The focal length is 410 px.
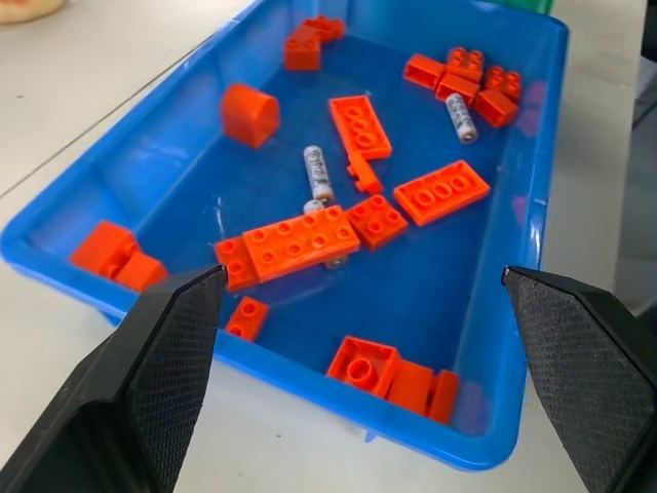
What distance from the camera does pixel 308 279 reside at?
0.234 m

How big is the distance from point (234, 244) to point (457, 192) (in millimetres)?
147

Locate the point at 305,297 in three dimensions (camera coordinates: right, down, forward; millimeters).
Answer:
(-14, 27, 227)

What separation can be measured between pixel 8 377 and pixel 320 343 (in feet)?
0.484

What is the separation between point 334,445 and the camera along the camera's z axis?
187 mm

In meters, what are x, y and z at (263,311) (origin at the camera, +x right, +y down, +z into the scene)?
(-0.035, 0.033, 0.211)

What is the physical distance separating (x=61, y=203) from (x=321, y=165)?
0.496 ft

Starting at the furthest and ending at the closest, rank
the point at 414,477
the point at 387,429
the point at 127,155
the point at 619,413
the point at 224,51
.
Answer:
1. the point at 224,51
2. the point at 127,155
3. the point at 414,477
4. the point at 387,429
5. the point at 619,413

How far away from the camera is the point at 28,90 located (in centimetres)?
31.2

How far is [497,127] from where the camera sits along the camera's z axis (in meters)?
0.318

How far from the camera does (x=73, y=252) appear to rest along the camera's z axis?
19.9 centimetres

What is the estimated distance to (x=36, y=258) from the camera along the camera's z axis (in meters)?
0.171

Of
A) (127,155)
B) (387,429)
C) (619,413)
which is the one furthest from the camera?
(127,155)

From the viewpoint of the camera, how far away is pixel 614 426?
0.062 meters

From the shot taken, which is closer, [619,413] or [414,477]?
[619,413]

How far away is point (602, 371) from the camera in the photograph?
6.5 cm

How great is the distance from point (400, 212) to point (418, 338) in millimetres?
86

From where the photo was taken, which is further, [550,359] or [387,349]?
[387,349]

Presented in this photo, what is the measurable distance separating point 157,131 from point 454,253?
0.193 metres

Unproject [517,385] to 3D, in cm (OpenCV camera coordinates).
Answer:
(6.9, 5.0, 14.6)

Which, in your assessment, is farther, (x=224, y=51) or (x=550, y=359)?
(x=224, y=51)

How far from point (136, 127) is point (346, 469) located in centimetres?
20.4

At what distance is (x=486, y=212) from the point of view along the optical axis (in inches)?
10.59
